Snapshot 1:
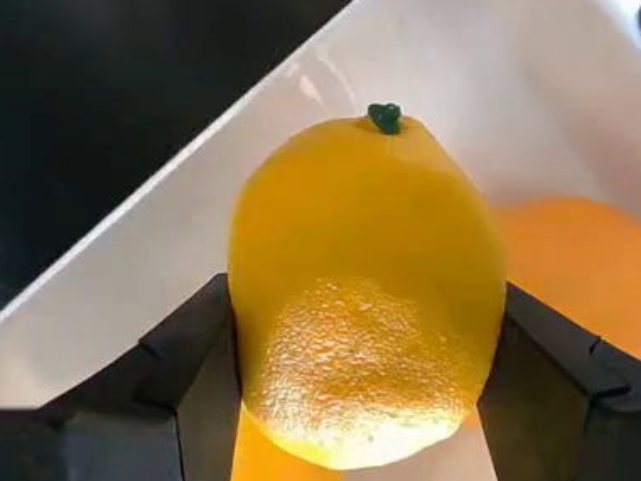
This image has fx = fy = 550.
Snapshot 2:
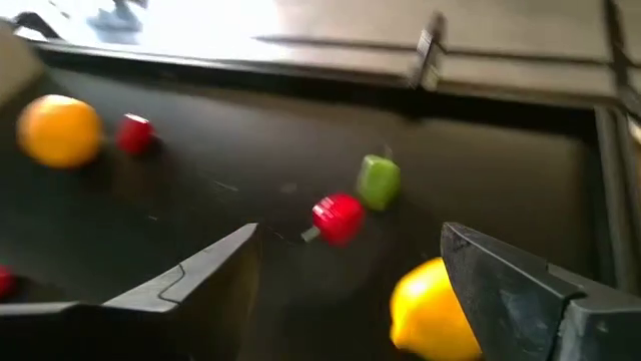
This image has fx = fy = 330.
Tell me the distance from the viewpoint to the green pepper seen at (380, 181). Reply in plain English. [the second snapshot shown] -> From the lens, the green pepper seen at (380, 181) is about 23.3 cm away.
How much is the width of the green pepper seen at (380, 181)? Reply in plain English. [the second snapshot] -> The green pepper seen at (380, 181) is approximately 3.3 cm in width.
